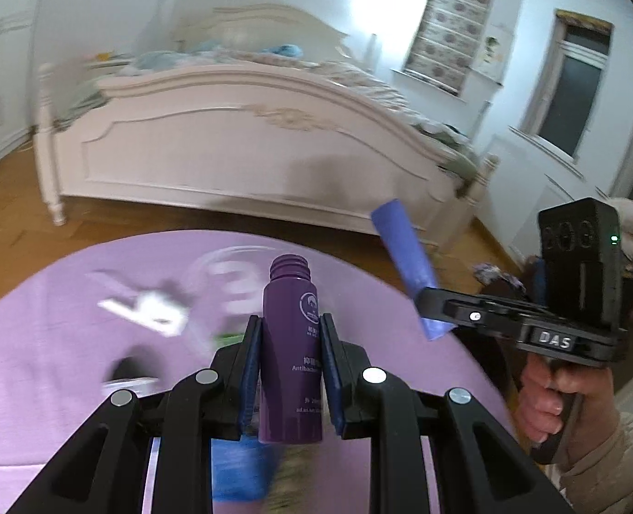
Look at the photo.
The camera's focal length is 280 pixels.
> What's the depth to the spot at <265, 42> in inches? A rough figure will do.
84
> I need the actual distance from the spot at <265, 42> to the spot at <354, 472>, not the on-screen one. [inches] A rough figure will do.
119
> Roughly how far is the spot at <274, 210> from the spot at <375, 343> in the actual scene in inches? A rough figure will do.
36
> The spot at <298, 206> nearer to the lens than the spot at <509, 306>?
No.
